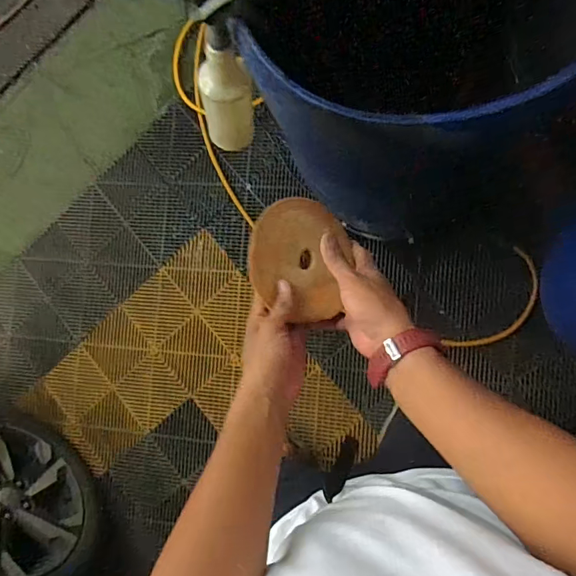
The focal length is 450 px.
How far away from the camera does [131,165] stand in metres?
1.550

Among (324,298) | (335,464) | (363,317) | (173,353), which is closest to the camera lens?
(363,317)

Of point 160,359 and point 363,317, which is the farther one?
point 160,359

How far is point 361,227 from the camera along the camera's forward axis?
4.533ft

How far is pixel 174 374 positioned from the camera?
1.513 metres

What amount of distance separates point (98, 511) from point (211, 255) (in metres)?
0.874

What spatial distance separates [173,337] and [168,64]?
933mm

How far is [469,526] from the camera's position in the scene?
351mm

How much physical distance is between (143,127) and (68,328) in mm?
762

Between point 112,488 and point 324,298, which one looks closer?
point 324,298

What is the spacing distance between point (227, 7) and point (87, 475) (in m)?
1.451

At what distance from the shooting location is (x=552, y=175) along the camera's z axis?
3.882ft

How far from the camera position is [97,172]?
1.645 m

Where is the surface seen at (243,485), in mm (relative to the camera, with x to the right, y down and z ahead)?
(-40, 177, 403)

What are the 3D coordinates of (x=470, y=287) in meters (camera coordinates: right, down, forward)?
(0.541, -0.001, 1.336)

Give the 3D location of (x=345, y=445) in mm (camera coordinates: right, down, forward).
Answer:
(179, 487, 1398)

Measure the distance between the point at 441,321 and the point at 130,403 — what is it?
106.5 cm

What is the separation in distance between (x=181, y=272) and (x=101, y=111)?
2.198 ft

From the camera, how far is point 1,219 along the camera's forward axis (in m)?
1.665

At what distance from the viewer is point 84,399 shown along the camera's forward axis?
155.8cm

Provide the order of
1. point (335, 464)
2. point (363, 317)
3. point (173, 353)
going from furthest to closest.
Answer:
point (173, 353)
point (335, 464)
point (363, 317)

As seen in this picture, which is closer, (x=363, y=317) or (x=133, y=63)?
(x=363, y=317)

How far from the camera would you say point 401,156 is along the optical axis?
4.314 feet
